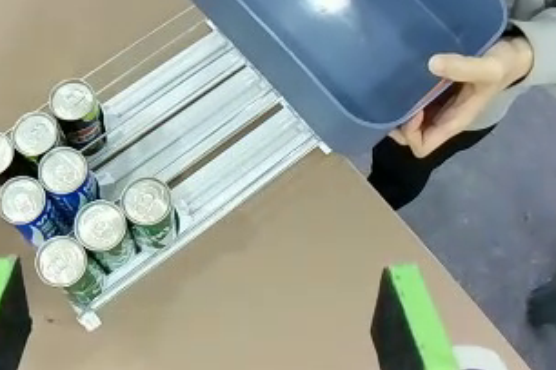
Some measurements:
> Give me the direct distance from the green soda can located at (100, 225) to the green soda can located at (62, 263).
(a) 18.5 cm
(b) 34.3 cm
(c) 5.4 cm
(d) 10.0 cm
c
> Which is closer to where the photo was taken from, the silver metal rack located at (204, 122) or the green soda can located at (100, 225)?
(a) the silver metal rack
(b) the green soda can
b
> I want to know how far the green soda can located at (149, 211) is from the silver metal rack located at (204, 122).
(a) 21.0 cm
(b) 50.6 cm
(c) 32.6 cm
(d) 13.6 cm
a
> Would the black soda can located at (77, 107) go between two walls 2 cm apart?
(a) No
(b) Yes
a
